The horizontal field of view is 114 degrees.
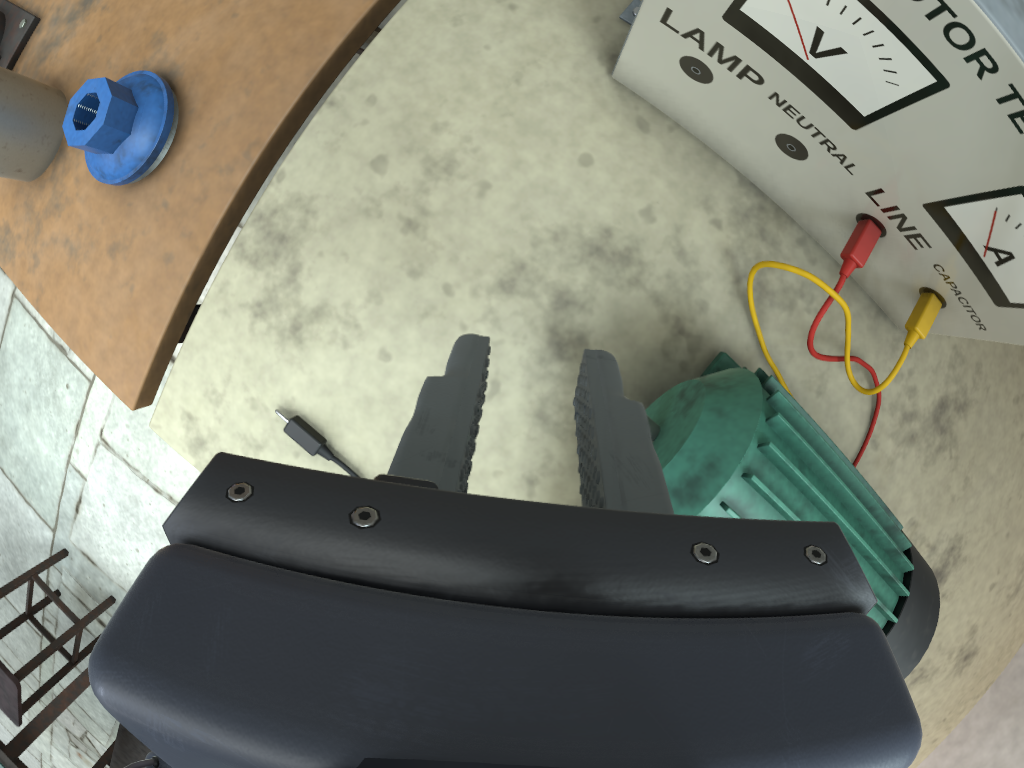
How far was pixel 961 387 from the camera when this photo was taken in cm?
33.7

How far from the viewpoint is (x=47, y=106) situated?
28.0cm

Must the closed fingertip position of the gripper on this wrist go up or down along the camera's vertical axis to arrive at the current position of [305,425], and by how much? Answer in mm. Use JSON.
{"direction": "down", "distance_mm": 34}

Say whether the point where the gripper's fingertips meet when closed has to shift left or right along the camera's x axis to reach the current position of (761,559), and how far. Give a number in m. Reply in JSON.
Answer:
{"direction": "right", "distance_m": 0.032}

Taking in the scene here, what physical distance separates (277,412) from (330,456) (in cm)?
5.0

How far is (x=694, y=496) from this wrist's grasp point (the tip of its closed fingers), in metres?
0.103

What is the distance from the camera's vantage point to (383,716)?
0.044 m

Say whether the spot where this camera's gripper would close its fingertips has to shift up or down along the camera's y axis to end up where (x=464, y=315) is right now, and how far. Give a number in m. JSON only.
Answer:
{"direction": "up", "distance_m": 0.041}

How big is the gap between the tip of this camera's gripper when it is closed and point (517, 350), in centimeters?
17.6

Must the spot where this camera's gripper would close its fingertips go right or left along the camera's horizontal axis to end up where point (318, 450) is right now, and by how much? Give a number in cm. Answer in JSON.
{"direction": "left", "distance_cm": 14.2}

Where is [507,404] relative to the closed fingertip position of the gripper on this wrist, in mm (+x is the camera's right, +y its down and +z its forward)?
(-10, 18, 181)

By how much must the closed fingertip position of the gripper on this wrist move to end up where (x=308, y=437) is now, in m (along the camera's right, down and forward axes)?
(-0.148, 0.042, 0.173)

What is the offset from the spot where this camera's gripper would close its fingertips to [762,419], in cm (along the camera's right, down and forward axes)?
(10.9, 2.1, 5.5)

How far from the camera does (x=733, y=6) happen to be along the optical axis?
0.558 feet

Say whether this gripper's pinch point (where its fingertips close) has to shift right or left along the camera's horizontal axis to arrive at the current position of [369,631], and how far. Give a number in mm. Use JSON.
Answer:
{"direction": "left", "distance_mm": 23}

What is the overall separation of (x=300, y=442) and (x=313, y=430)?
1.3 cm

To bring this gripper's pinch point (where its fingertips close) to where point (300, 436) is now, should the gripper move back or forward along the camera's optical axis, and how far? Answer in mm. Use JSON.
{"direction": "forward", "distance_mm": 173}

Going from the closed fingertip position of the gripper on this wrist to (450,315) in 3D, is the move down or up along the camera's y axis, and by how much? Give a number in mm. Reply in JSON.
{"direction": "up", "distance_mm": 41}

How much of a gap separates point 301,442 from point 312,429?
0.013 m

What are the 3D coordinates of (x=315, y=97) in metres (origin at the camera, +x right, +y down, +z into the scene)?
(-0.150, -0.219, 0.331)
